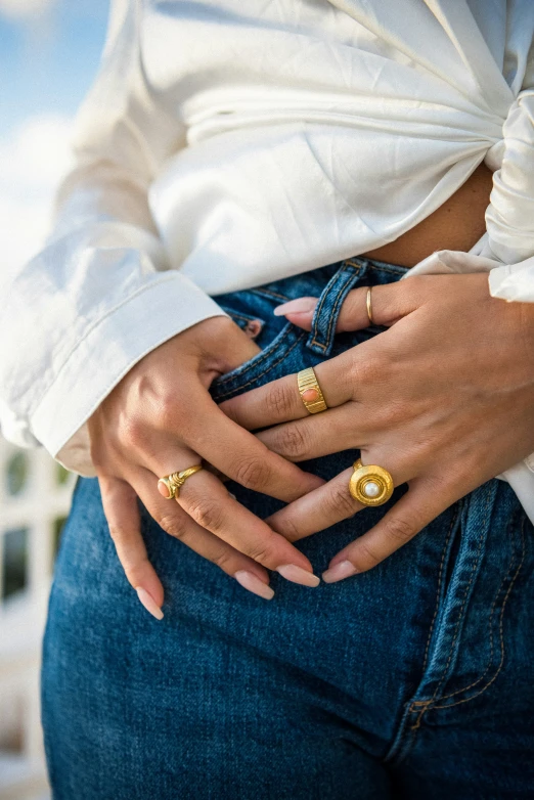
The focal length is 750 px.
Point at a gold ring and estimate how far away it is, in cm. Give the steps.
Position in the image: (370, 484)
Opposite edges: (352, 468), (389, 498)
Span in pixels = √((389 − 352)² + (498 − 468)²) = 48 px
True span ≈ 2.0 cm
Depth = focal length × true span / span in pixels = 750 × 2.0 / 48 = 31.2 cm
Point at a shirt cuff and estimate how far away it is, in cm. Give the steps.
Position in the image: (113, 361)
Opposite edges: (43, 443), (186, 277)
Span in pixels = √((186 − 43)² + (443 − 277)²) = 219 px
True span ≈ 10.2 cm
Depth = focal length × true span / span in pixels = 750 × 10.2 / 219 = 34.9 cm
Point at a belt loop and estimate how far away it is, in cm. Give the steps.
Position in the image: (334, 305)
Opposite edges: (313, 351), (354, 258)
Span in pixels = √((354 − 313)² + (351 − 258)²) = 102 px
True span ≈ 4.6 cm
Depth = focal length × true span / span in pixels = 750 × 4.6 / 102 = 33.8 cm
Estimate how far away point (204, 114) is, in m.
0.397
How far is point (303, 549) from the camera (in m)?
0.343
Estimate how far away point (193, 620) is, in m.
0.345
